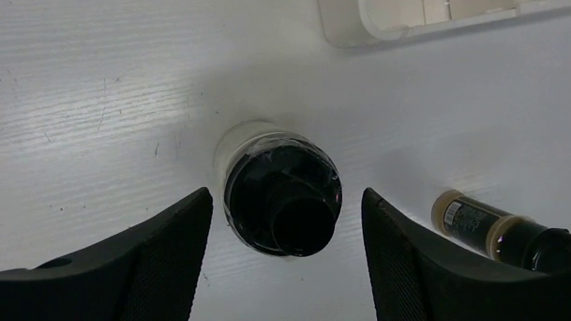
Operator: How far are the fingers' ends from the black cap located at (280, 194) (millimeters)?
Robot: The black cap located at (280, 194) is 6 mm away.
